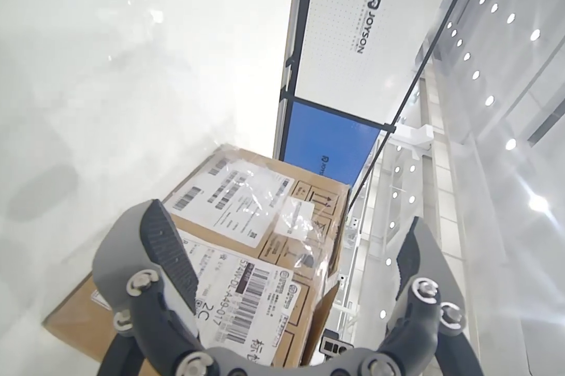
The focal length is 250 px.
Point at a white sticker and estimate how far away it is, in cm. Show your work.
Position in the image: (235, 198)
Endpoints: (191, 178), (276, 214)
Size in pixels = √((276 - 191)² + (214 - 178)²) = 92 px
True size ≈ 9.7 cm
Distance from the camera = focal length · true size / size in pixels = 250 · 9.7 / 92 = 26.4 cm
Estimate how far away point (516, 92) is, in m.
4.646
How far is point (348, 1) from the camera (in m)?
1.793
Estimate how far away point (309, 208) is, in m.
0.251
